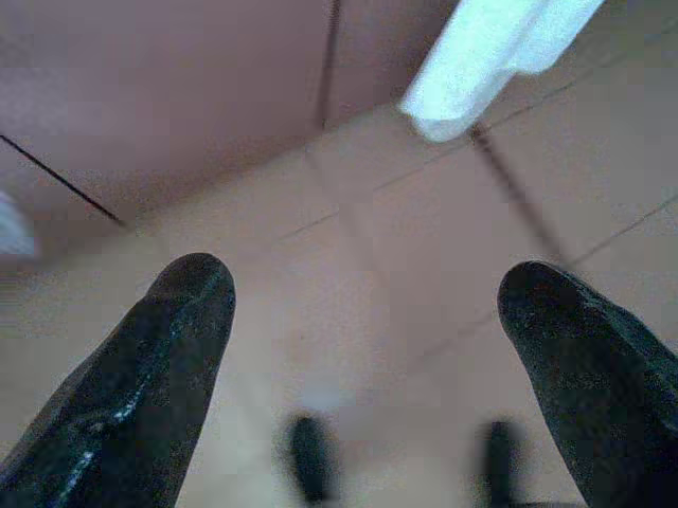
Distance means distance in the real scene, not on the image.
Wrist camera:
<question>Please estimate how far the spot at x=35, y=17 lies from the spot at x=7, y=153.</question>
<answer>0.160 m.</answer>
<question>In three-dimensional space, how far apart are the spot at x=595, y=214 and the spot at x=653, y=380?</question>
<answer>0.901 m.</answer>
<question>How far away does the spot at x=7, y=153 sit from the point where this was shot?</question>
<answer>0.389 m.</answer>
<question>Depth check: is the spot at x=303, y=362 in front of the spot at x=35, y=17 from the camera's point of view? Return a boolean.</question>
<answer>False</answer>
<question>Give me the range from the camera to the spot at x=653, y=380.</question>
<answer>0.061 m.</answer>
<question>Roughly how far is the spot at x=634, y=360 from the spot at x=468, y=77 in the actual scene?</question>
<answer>0.503 m.</answer>
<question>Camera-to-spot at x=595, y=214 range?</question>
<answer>0.836 m.</answer>
